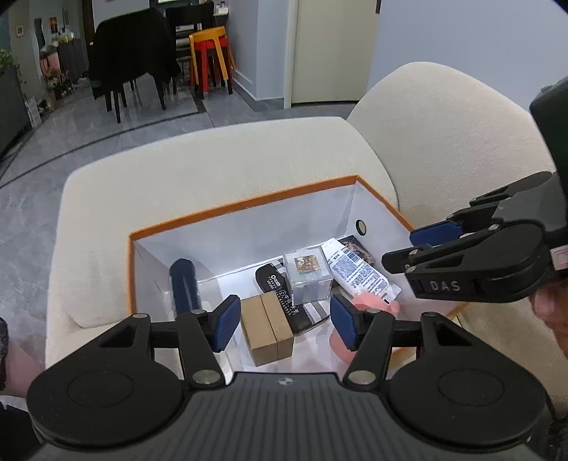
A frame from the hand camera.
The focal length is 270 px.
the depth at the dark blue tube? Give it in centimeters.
26.6 cm

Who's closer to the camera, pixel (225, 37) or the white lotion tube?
the white lotion tube

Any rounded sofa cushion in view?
yes

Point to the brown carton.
(267, 324)

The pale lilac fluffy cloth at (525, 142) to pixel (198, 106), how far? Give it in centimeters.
pale lilac fluffy cloth not visible

